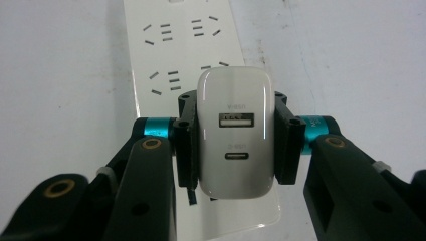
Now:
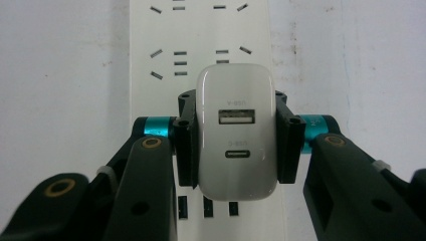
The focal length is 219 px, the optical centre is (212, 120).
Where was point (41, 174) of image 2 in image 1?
hidden
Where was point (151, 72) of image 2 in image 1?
[151, 90]
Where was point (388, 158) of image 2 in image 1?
[352, 135]
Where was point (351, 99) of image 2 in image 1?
[314, 93]
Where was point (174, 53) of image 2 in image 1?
[168, 73]
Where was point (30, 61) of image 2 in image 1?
[45, 97]
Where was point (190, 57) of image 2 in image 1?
[181, 75]
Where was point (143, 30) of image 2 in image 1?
[141, 59]
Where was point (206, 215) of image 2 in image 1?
[211, 198]
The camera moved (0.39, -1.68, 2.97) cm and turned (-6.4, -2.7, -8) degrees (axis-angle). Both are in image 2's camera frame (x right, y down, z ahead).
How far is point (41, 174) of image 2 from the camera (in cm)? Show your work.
In image 1: hidden, so can't triangulate
Depth ≈ 14.9 cm
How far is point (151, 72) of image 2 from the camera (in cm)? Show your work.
In image 1: (151, 90)
Lens distortion: small
With the camera's turn undone = (151, 90) rotated by (6.4, 2.7, 8) degrees = (167, 57)
Disparity in x = 167 − 151 = 16 px
Pixels from centre = 167 − 212 = -45 px
Depth = (focal length × move right − pixels from centre × move ahead) ÷ disparity = (219 × 0.39 − (-45) × 2.97) ÷ 16 = (85.41 − (-133.65)) ÷ 16 = 219.06 ÷ 16 = 13.7 cm
